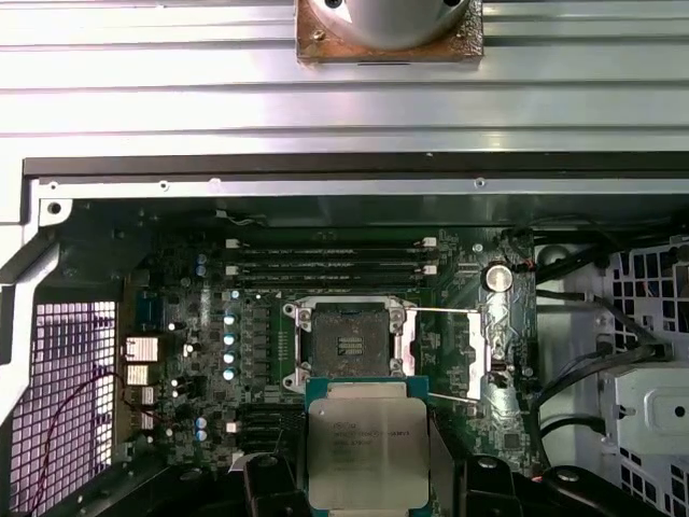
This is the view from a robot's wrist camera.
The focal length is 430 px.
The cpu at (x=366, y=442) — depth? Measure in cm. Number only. 15.1
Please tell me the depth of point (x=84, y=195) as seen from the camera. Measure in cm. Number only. 18.7
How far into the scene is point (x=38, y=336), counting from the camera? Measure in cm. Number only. 22.1
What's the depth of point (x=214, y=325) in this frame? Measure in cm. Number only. 33.1
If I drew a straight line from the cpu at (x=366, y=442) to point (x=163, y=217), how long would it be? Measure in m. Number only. 0.207
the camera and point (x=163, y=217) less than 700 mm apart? Yep
